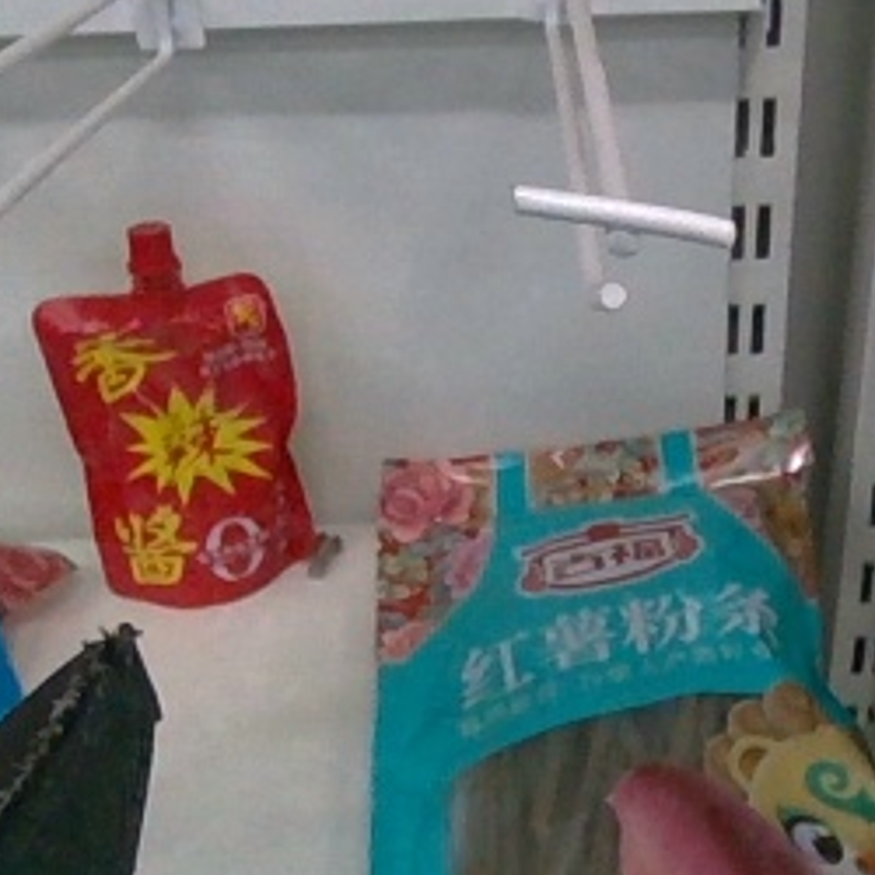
Set the gripper width for the red pouch: how wide is it? About 3.7 inches.
